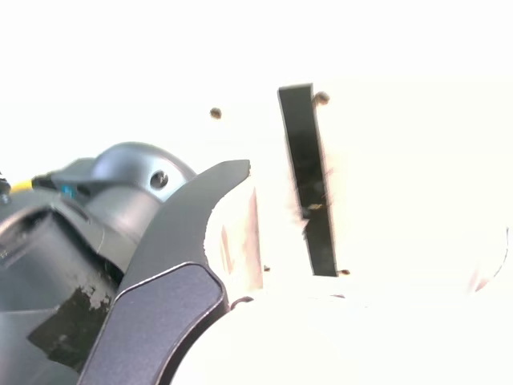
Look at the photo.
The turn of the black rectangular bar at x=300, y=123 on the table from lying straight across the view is 76 degrees.
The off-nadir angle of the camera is 39 degrees.
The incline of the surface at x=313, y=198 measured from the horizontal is 0 degrees.
